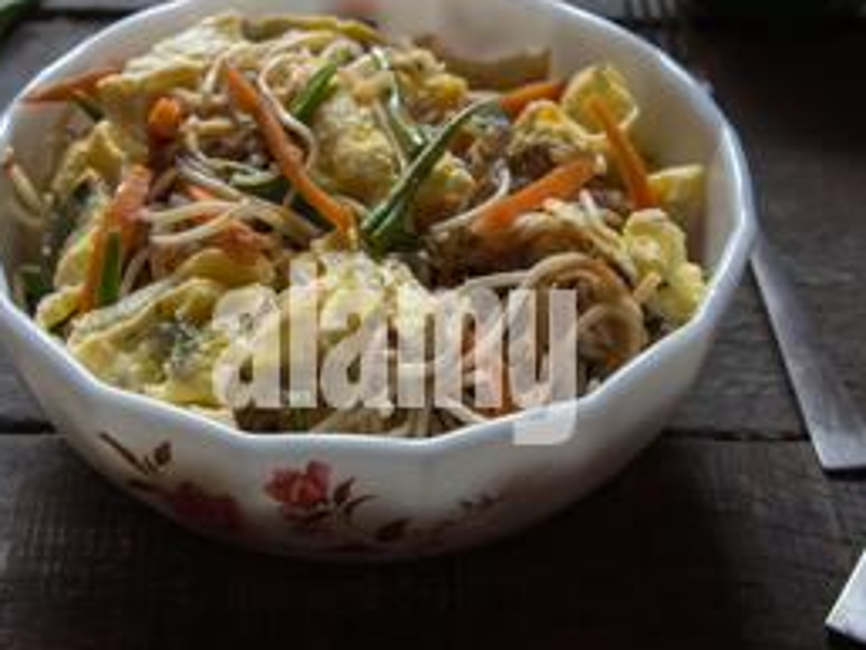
Prompt: For this image, determine the depth of pixel (577, 176).
Response: Approx. 67.2 cm

Prompt: From the white ceramic bowl seen at (379, 469), how far is pixel (577, 176)?
Response: Approx. 10.8 cm

Prompt: Determine whether the white ceramic bowl is positioned at a distance of less than 110 cm from the camera. True or false?
Response: True

Prompt: Depth to the hakka noodle, please.
Response: Approx. 66.3 cm

Prompt: From this vantage point, how far off is the chopped green onion seen at (412, 183)?
Response: Approx. 66.4 cm

Prompt: From the camera, how far is pixel (763, 648)?
Response: Approx. 65.0 cm

Prompt: Camera distance of pixel (75, 325)?
Response: Approx. 65.1 cm

Prompt: How much distance lies between the hakka noodle seen at (348, 223) and the chopped green onion seen at (412, 183), point to point?
Response: Approx. 1.9 cm

